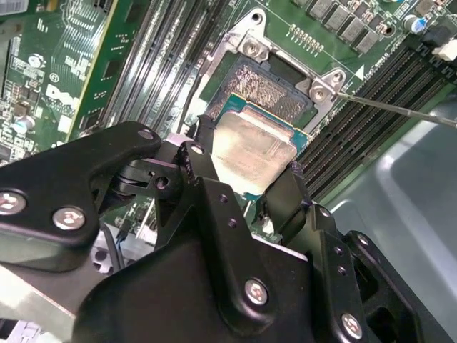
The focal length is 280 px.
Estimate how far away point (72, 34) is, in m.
0.150
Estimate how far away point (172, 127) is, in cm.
18.0
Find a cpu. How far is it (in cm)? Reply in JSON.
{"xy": [253, 149], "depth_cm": 14.1}
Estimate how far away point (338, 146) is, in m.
0.182
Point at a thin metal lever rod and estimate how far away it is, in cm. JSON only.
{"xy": [400, 110], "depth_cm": 11.9}
